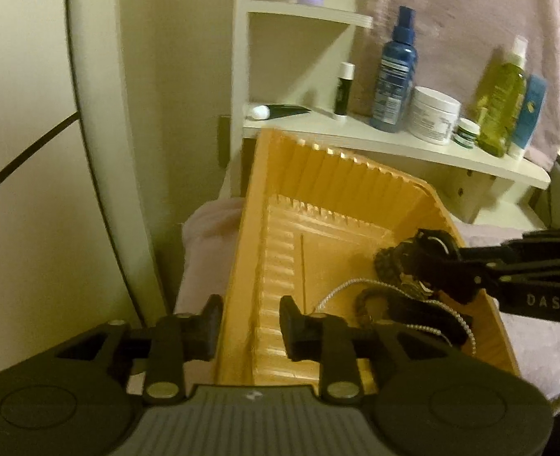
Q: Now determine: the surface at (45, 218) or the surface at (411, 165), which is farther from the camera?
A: surface at (411, 165)
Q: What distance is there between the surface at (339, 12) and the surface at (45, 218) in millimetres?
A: 378
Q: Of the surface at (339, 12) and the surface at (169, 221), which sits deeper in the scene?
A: surface at (169, 221)
